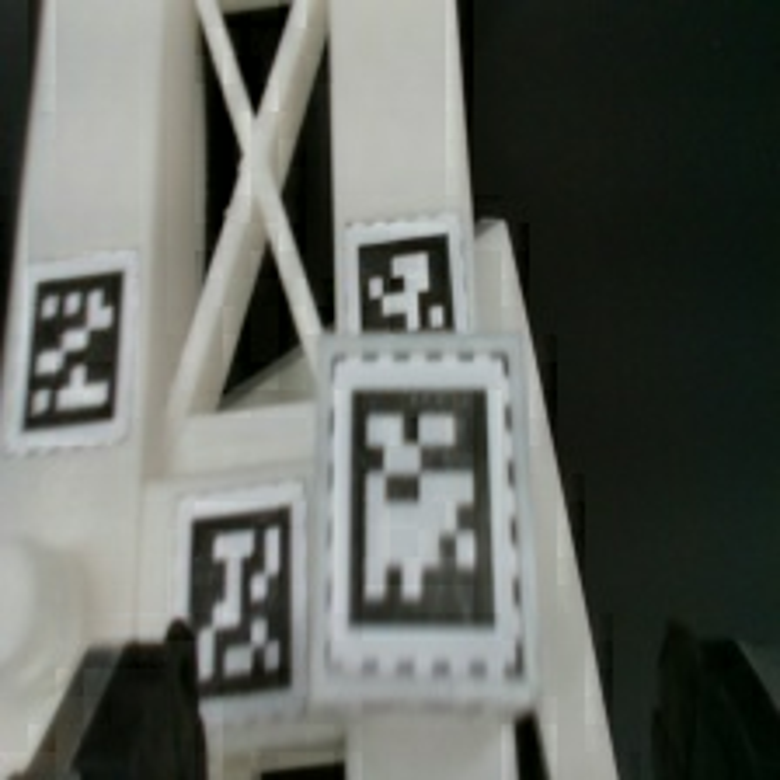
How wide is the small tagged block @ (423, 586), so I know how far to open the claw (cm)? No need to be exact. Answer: I'd estimate 3 centimetres.
